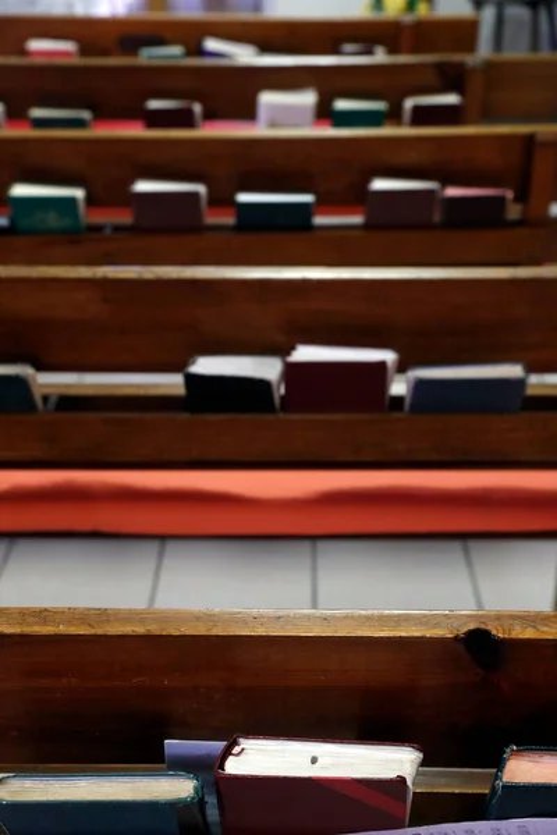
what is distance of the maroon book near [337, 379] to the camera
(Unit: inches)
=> Approximately 66.3 inches.
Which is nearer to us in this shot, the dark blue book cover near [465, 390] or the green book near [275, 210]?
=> Going with the dark blue book cover.
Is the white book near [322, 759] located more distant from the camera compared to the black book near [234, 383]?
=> No
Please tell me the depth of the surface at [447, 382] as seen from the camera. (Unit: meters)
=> I'd estimate 1.682 meters.
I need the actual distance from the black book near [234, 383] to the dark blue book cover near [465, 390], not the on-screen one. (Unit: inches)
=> Somewhere around 11.3 inches.
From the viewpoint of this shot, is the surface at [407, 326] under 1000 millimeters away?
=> No
